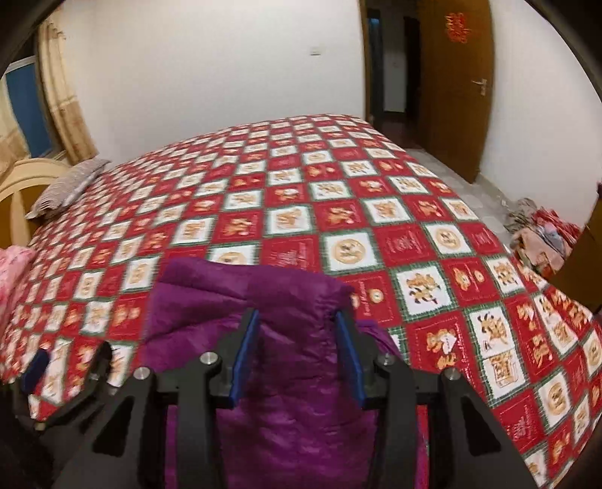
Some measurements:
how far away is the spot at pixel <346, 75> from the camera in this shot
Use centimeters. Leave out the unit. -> 155.3
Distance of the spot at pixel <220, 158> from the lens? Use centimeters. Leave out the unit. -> 70.3
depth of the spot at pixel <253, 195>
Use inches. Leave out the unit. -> 19.8
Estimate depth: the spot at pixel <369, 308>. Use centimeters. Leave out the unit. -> 28.6
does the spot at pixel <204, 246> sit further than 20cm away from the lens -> Yes
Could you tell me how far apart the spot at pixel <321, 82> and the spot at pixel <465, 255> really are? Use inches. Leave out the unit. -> 78.2
